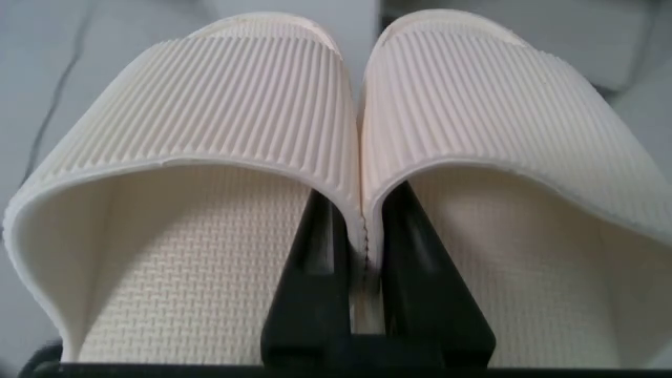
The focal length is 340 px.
<question>For the log: distance between point (53, 259) and point (524, 33)?
A. 955 mm B. 532 mm C. 1715 mm</question>
<answer>B</answer>
<question>Is the separation between point (84, 240) and the camera under 280 mm?
A. Yes B. No</question>
<answer>A</answer>
<question>Assess if point (523, 30) is at a larger distance from the camera than point (53, 259).
A. Yes B. No</question>
<answer>A</answer>
<question>How far away does point (91, 236) sit from the point where this was shot?
A. 247 mm B. 123 mm C. 61 mm</question>
<answer>B</answer>
<question>From where this photo was taken, how far away is point (524, 33)?
A. 73 mm B. 244 mm C. 447 mm D. 134 mm</question>
<answer>C</answer>
